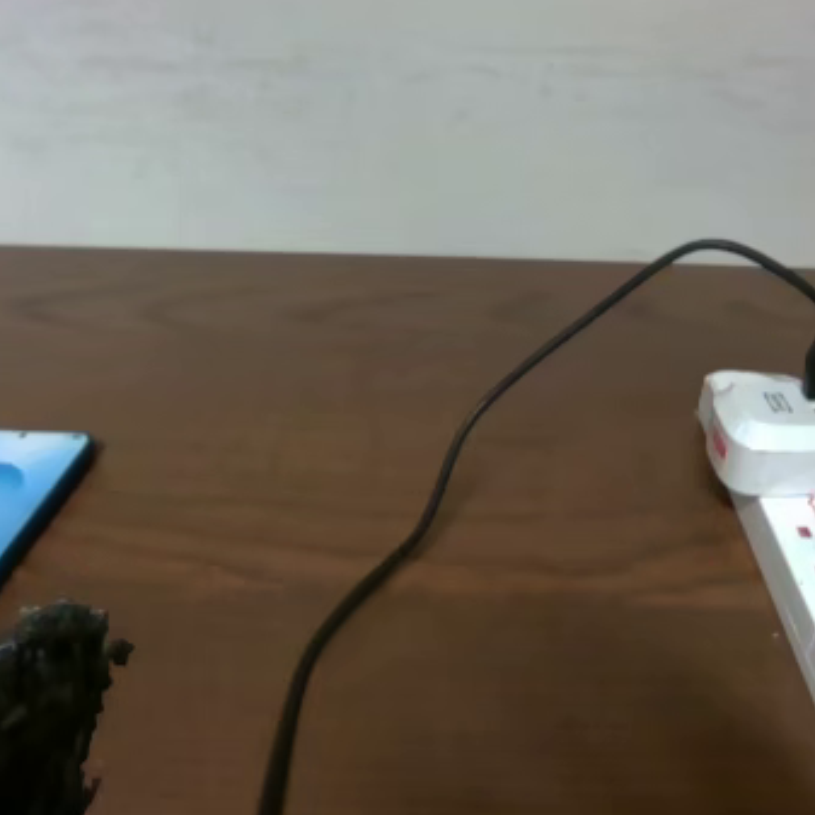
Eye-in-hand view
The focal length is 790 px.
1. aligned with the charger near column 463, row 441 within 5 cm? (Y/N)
N
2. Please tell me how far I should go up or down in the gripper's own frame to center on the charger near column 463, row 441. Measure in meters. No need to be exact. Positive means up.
-0.12
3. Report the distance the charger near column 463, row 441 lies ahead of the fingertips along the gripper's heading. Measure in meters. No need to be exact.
0.28
